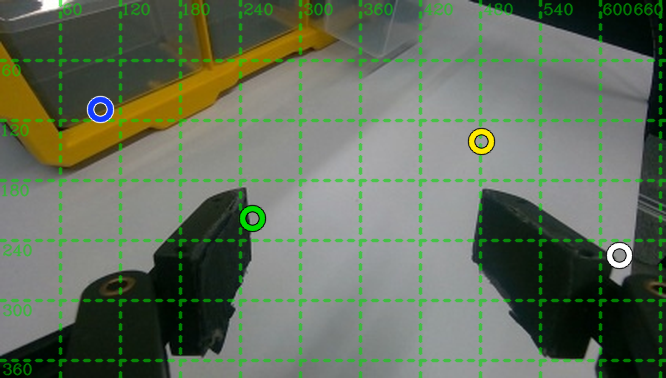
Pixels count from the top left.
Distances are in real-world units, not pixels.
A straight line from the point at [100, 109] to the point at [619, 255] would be 14.6 inches long.
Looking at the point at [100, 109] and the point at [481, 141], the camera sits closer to the point at [100, 109].
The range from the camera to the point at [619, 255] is 9.1 inches.
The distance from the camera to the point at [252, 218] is 8.8 inches.
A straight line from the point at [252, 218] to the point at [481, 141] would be 8.2 inches long.
